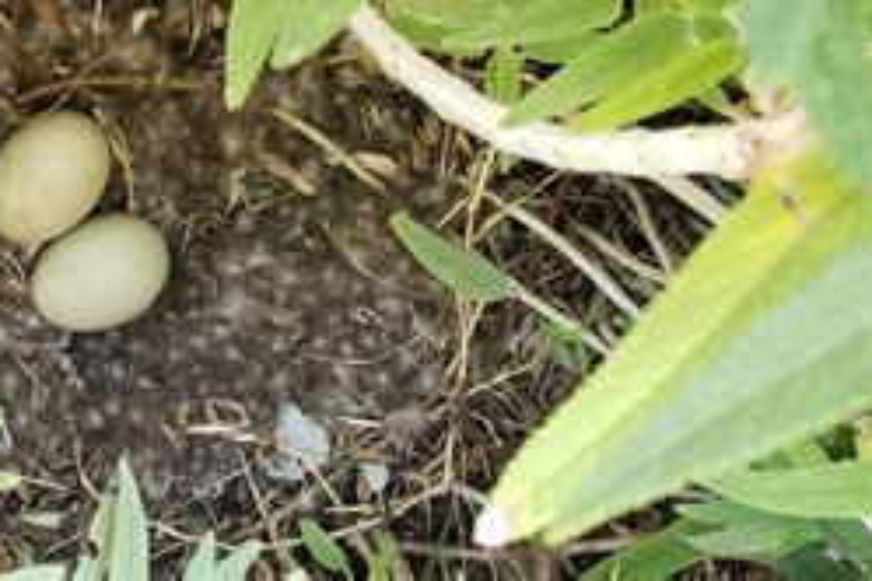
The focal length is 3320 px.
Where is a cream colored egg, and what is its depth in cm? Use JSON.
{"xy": [99, 274], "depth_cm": 139.6}
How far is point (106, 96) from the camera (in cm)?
139.4
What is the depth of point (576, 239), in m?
1.39
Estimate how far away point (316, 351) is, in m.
1.45
